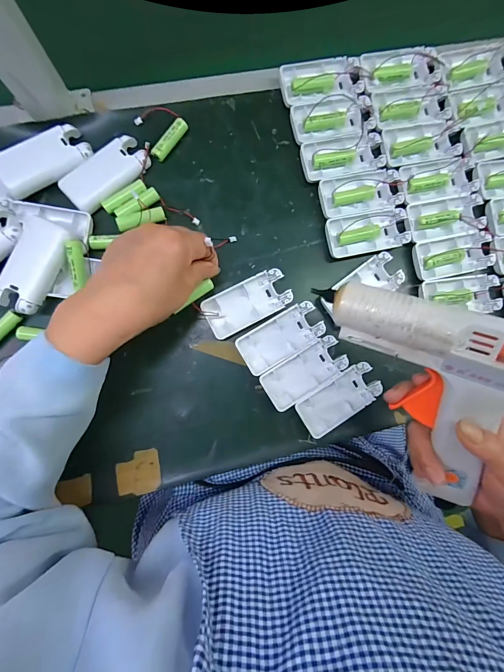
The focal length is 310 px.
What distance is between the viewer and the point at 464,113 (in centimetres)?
37.0

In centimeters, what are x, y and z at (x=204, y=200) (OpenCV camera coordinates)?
(-5.3, -15.2, 35.1)

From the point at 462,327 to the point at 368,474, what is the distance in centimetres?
20.7

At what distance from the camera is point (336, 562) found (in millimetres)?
193

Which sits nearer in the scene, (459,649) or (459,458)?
(459,649)

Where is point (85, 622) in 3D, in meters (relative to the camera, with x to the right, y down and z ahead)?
(-0.087, 0.150, 0.164)

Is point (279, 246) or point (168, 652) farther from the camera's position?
point (279, 246)

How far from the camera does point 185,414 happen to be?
340 millimetres

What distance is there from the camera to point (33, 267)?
30.7 centimetres

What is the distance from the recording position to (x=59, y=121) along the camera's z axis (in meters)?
0.329

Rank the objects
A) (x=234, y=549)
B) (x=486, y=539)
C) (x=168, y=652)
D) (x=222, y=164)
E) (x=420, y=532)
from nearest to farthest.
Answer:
(x=168, y=652) → (x=234, y=549) → (x=420, y=532) → (x=486, y=539) → (x=222, y=164)

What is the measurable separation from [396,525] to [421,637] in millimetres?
86

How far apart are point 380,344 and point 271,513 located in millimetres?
158

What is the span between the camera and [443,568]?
0.689 ft

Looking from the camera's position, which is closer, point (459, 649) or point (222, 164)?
point (459, 649)

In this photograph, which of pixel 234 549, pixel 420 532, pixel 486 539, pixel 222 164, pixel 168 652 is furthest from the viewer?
pixel 222 164

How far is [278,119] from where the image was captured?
0.363 metres

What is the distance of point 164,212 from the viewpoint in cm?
34.1

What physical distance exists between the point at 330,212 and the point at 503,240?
8.40 inches

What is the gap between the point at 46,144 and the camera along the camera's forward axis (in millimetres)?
318

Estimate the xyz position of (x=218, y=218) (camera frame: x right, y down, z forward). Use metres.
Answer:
(-0.037, -0.131, 0.350)

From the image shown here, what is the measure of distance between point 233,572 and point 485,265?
1.323 feet

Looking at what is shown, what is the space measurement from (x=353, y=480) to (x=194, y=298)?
24.0cm
